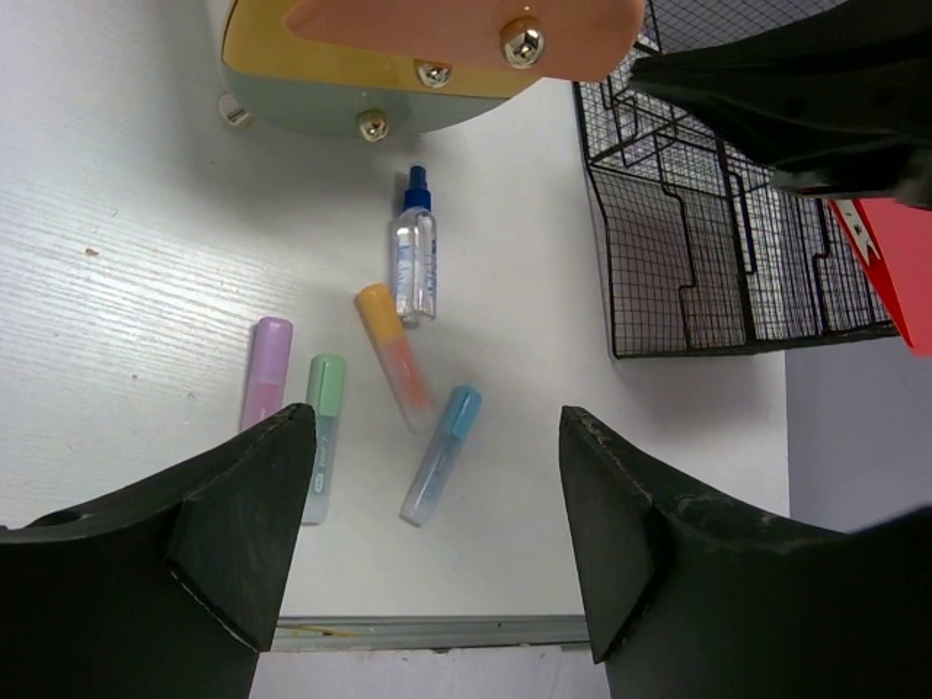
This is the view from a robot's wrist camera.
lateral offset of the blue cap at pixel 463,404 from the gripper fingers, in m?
right by 0.011 m
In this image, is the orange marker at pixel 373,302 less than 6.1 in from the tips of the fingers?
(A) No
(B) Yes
(A)
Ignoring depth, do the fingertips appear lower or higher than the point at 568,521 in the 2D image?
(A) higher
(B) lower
(A)
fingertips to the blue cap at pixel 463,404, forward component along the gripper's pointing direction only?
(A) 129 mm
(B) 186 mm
(B)
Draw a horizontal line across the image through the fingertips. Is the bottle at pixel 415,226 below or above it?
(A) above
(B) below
(A)
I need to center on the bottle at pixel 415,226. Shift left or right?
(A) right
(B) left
(B)
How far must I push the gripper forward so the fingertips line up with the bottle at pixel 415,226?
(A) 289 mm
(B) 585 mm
(A)
